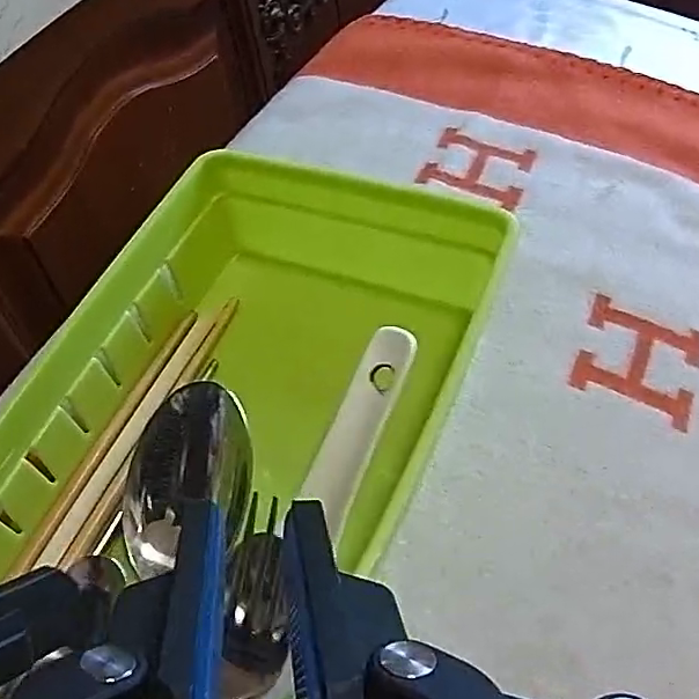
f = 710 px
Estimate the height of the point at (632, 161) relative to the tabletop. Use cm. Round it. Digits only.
0
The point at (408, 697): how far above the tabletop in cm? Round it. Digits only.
12
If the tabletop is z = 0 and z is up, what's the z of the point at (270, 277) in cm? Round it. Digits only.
0
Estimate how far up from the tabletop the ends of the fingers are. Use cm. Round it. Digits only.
8
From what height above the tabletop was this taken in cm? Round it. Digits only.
20
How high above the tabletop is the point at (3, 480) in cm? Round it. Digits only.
3
